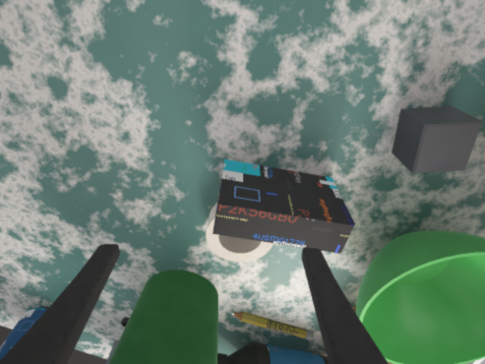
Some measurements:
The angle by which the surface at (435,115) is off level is 90 degrees.
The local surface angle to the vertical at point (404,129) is 0 degrees.
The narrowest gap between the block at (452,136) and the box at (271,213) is 4.2 cm.
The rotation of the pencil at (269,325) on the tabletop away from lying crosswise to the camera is 23 degrees.
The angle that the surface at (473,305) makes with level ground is 58 degrees.
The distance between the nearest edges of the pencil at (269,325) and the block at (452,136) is 19.7 cm.
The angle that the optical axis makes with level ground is 59 degrees.
